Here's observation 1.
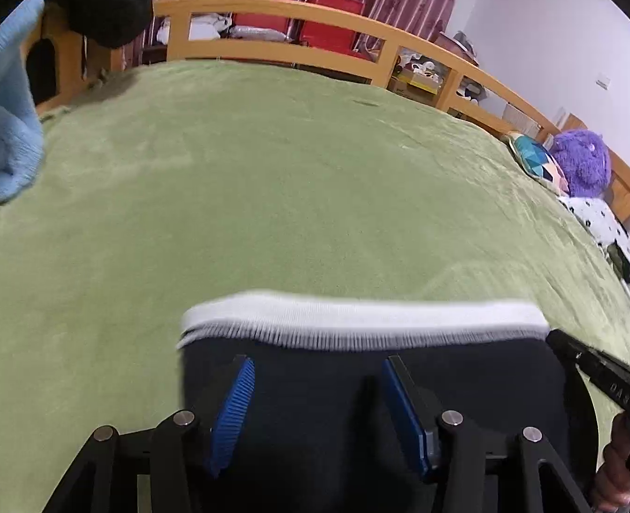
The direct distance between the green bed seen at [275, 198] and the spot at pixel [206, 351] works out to 205 mm.
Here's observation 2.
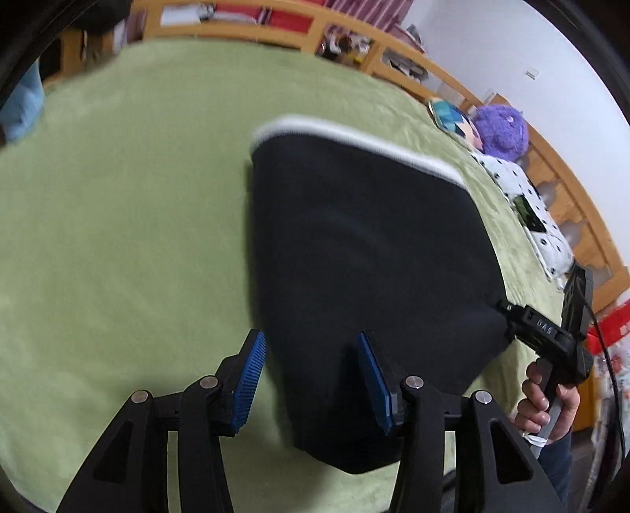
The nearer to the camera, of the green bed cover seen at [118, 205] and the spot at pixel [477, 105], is the green bed cover seen at [118, 205].
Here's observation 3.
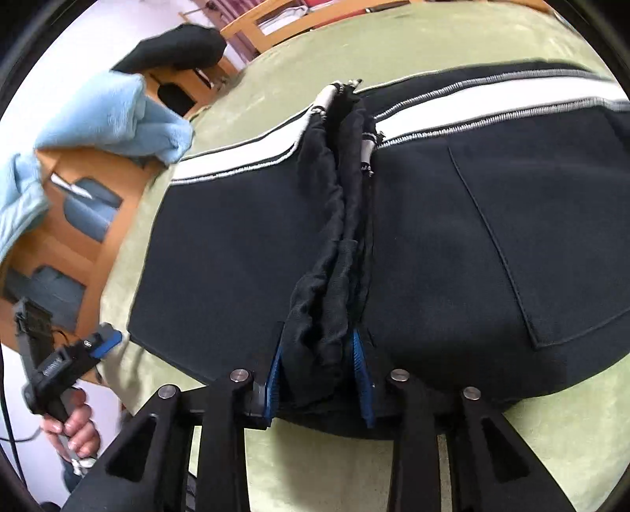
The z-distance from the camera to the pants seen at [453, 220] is 126 mm.
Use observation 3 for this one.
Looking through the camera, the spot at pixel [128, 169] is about 473 mm away.
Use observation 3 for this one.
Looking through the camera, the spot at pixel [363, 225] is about 138 mm away.
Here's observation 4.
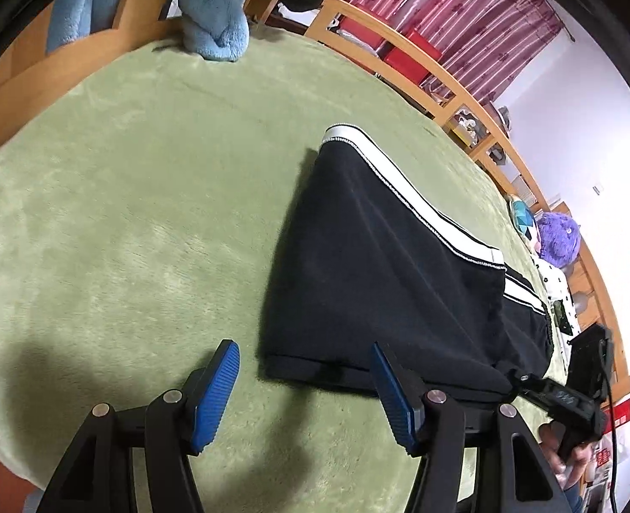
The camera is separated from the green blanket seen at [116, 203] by 130 mm.
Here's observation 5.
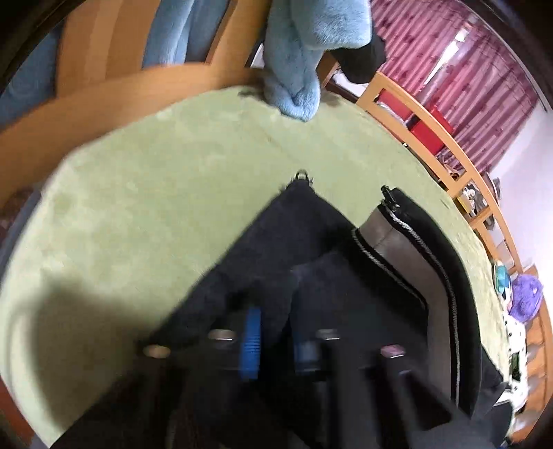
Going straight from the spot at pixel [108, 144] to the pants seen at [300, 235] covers 200 mm.
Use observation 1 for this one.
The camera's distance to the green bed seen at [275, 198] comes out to 298 mm.
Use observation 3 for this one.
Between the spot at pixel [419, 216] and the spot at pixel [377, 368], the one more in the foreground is the spot at pixel [377, 368].
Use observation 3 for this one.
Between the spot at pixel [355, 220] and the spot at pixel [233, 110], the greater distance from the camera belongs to the spot at pixel [233, 110].
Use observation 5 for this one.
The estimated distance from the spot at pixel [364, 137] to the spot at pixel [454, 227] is 482 mm.
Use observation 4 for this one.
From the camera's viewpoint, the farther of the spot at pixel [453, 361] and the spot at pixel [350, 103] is the spot at pixel [350, 103].
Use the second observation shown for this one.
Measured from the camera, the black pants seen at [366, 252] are 174 mm away.
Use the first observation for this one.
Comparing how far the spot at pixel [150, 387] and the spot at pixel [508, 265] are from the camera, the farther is the spot at pixel [508, 265].
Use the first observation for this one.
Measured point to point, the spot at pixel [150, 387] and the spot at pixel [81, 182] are 278 mm apart.
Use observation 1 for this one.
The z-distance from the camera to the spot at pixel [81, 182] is 256 mm.
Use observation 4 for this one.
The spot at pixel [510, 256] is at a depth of 639 mm.
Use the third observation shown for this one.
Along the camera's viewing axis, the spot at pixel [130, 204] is 486 mm out.
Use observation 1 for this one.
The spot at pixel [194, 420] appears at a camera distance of 65 mm.
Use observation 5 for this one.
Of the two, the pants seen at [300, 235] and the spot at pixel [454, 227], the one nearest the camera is the pants seen at [300, 235].
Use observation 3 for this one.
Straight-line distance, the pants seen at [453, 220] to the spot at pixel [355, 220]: 59 mm.
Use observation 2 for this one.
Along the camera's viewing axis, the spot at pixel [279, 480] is 115 mm out.
